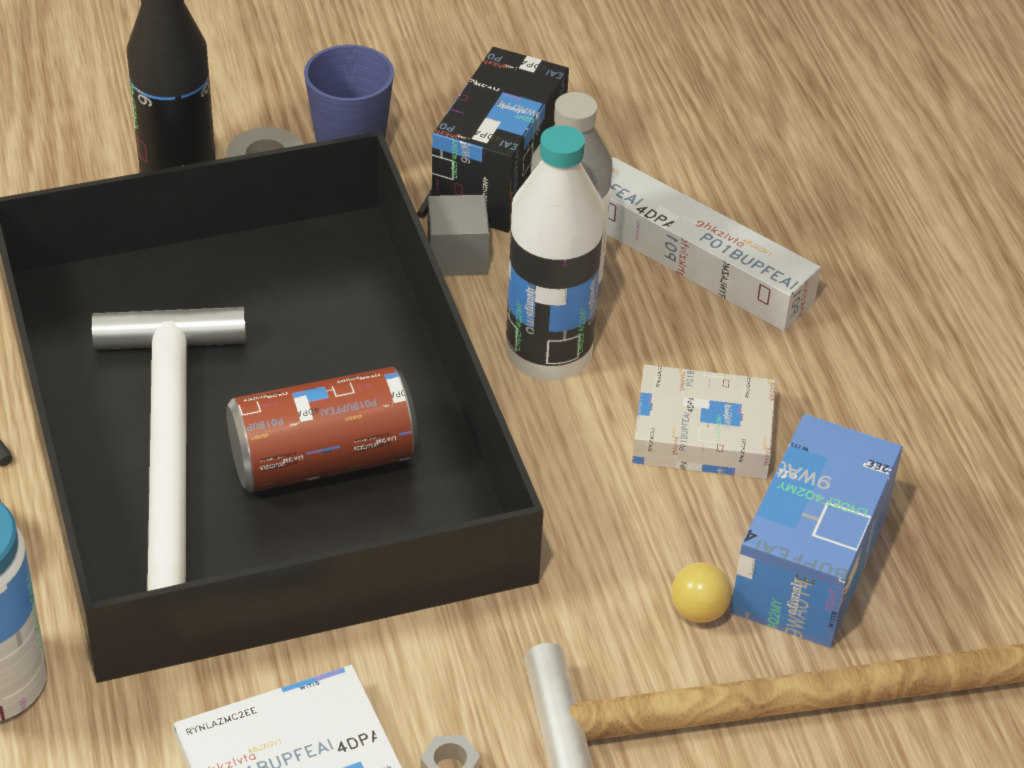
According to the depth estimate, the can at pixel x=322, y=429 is 5.1 ft from the camera.
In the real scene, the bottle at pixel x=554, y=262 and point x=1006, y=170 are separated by 1.5 ft, point to point.
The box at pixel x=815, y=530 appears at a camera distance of 4.9 ft.
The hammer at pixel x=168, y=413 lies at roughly 5.2 ft from the camera.
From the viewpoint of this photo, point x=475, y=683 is 4.8 ft away.
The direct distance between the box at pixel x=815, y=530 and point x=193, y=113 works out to 1.9 ft.
